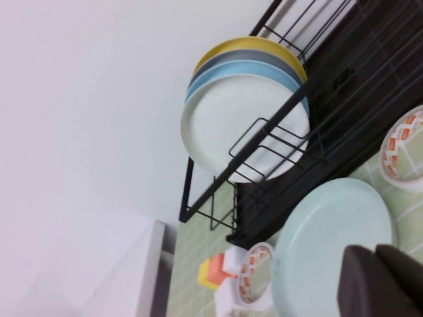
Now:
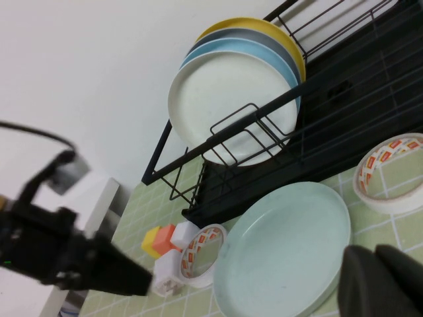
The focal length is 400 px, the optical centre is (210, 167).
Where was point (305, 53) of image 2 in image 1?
[301, 51]
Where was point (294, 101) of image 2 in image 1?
[300, 103]
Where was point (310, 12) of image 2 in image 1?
[294, 12]
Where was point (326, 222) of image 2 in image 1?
[365, 215]
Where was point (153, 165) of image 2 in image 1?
[185, 202]
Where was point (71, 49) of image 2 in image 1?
[86, 114]
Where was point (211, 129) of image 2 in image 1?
[230, 153]
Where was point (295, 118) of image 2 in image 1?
[306, 119]
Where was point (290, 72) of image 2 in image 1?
[288, 77]
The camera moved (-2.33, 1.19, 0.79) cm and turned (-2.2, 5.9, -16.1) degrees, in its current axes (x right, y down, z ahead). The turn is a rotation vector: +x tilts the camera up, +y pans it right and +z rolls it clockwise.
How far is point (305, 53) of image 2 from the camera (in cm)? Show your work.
Match in image 1: (301, 51)
Lens distortion: small
With the camera's turn undone = (301, 51) rotated by (2.2, -5.9, 16.1) degrees = (290, 61)
Disparity in x = 290 - 305 = -15 px
Pixels from centre = 290 - 210 = 80 px
Depth = (focal length * move right - pixels from centre * move ahead) / disparity = (400 * (-2.33) - 80 * 0.79) / (-15) = (-932 - 63.2) / (-15) = -995.2 / (-15) = 66.3 cm
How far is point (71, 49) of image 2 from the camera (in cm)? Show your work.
Match in image 1: (86, 114)
Lens distortion: small
With the camera's turn undone = (86, 114) rotated by (2.2, -5.9, 16.1) degrees = (62, 57)
Disparity in x = 62 - 71 = -9 px, too small to triangulate
Depth: about 80.1 cm
